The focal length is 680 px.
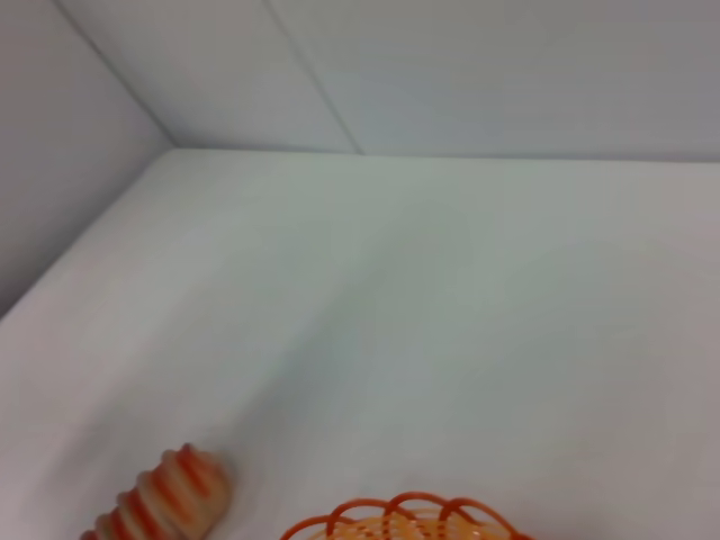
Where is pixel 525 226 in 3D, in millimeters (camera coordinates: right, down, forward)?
(109, -31, 471)

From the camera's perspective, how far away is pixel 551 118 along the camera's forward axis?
47.0cm

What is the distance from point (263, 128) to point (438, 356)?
0.414 meters

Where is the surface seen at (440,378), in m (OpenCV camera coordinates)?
(0.045, 0.065, 0.416)

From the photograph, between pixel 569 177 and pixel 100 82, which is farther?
pixel 100 82

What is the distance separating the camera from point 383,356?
455 millimetres

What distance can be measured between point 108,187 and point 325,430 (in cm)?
62.8

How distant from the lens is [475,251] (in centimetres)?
48.0

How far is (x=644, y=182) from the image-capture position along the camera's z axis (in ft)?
1.447

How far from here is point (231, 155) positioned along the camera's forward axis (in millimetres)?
830

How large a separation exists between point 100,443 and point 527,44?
1.444 feet

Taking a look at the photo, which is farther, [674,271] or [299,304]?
[299,304]

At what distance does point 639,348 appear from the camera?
0.361 meters

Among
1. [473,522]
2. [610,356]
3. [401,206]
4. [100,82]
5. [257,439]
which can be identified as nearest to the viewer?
[473,522]

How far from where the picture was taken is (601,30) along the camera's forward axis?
391 mm

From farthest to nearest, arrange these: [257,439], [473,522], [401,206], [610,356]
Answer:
[401,206] → [257,439] → [610,356] → [473,522]

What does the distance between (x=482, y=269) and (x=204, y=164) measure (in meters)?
0.501

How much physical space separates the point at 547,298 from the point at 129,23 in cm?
56.7

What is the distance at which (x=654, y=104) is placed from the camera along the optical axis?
0.411 meters

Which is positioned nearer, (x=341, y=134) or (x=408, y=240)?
(x=408, y=240)

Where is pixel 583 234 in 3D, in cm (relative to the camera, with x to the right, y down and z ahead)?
(13.8, -2.4, 43.8)

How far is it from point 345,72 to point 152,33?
0.908 ft

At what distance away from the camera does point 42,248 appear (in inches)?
35.03
